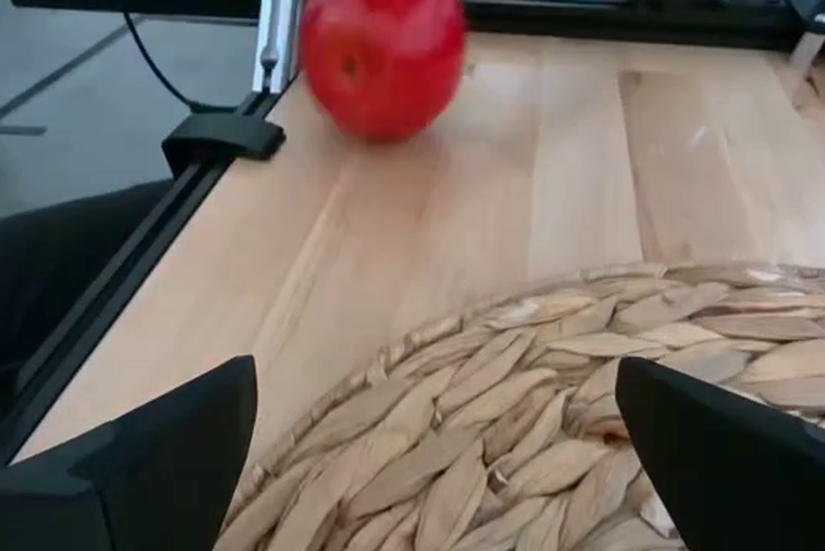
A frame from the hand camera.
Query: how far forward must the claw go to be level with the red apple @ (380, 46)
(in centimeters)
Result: 14.7 cm.
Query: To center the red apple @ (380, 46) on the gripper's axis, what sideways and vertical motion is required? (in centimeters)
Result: Left: 1.9 cm and up: 7.5 cm.
